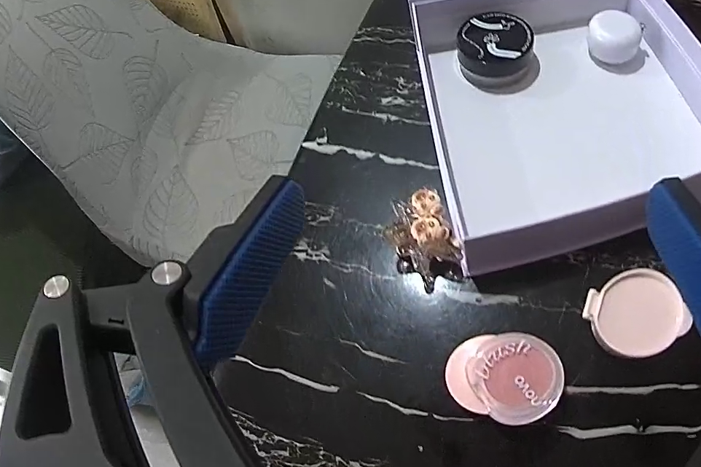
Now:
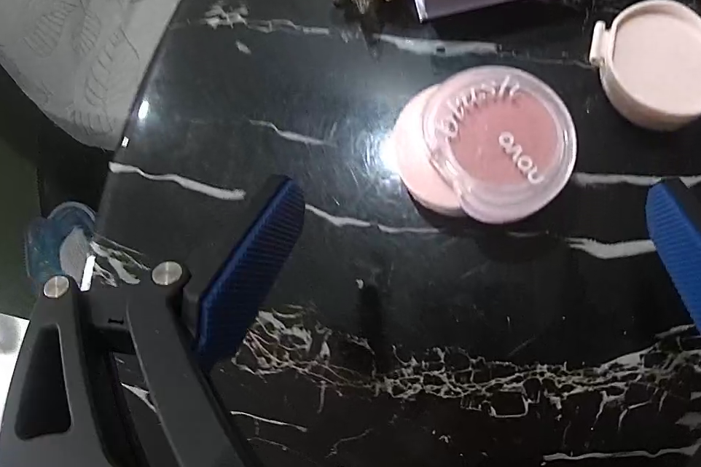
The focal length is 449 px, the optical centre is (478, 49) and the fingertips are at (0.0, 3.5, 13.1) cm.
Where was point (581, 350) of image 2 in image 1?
out of view
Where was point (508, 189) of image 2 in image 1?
[519, 408]
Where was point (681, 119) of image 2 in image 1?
[643, 356]
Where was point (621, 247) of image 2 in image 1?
[595, 432]
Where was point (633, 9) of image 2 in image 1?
[620, 276]
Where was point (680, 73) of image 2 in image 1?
[647, 325]
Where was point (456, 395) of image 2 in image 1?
out of view
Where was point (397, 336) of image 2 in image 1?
out of view
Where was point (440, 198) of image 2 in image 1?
[476, 407]
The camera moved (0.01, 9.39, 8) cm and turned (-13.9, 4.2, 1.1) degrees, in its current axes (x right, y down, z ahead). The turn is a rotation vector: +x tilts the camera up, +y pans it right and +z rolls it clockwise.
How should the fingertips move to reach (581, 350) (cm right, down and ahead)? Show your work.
Same point in image 1: out of view, so can't triangulate
Estimated depth ≈ 13.5 cm
Right of the camera ≈ 3.8 cm
Down from the camera ≈ 11.1 cm
From the fingertips = (right, down, depth) - fingertips = (3.8, 11.1, 13.5) - (0.0, 3.5, 13.1) = (3.8, 7.6, 0.4) cm
Would closing now pinch that exact spot? no
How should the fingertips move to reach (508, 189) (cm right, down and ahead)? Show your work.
Same point in image 1: (519, 408)
Lens distortion: too large to triangulate
Estimated depth ≈ 14.1 cm
Right of the camera ≈ 1.0 cm
Down from the camera ≈ 4.6 cm
From the fingertips = (right, down, depth) - fingertips = (1.0, 4.6, 14.1) - (0.0, 3.5, 13.1) = (1.0, 1.1, 1.0) cm
Would closing now pinch that exact spot? maybe
